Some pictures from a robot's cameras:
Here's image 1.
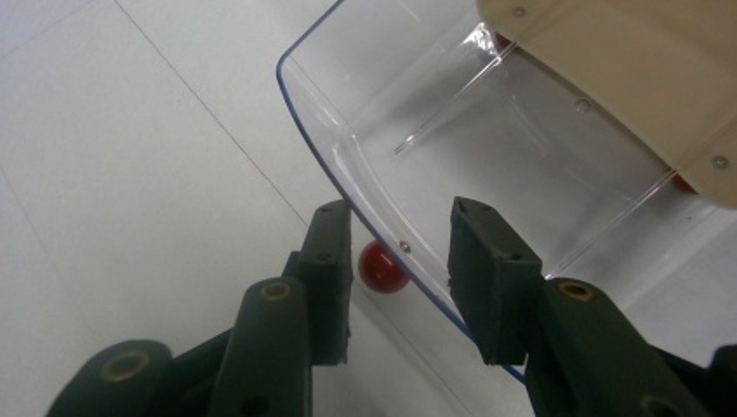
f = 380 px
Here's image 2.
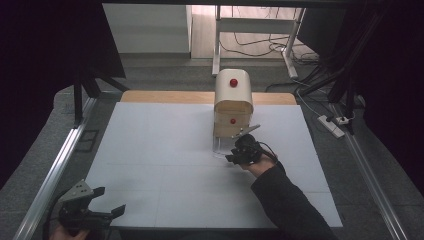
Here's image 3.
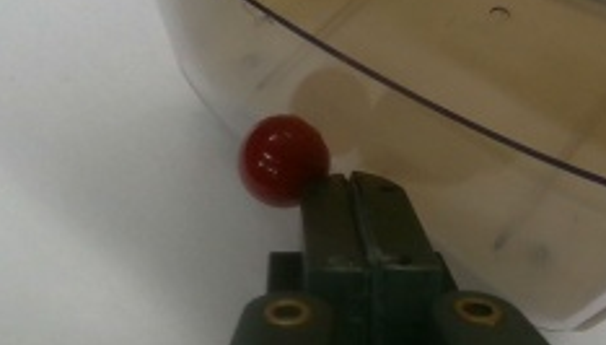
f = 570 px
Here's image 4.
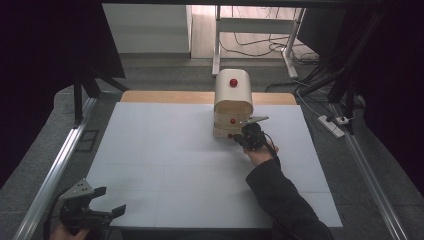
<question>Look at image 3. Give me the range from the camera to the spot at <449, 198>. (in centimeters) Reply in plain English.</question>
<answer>The depth is 14.1 centimeters.</answer>
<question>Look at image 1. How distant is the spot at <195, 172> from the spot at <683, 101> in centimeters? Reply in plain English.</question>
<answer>They're about 19.9 centimeters apart.</answer>
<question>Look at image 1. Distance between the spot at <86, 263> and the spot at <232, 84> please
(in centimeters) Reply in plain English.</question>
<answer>It's about 10.1 centimeters.</answer>
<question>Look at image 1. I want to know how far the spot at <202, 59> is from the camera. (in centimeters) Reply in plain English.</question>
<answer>I'd say 18.8 centimeters.</answer>
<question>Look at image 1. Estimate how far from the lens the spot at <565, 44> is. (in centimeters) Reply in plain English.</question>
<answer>The camera is 15.4 centimeters from the spot at <565, 44>.</answer>
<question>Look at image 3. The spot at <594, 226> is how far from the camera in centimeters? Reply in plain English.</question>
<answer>Close to 13.5 centimeters.</answer>
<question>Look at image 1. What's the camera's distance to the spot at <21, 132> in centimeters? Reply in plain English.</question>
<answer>It's 18.3 centimeters away.</answer>
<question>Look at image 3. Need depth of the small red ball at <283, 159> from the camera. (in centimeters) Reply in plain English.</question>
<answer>Looks like 10.9 centimeters.</answer>
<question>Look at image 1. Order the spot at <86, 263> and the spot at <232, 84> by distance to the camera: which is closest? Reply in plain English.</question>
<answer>Closer: the spot at <86, 263></answer>
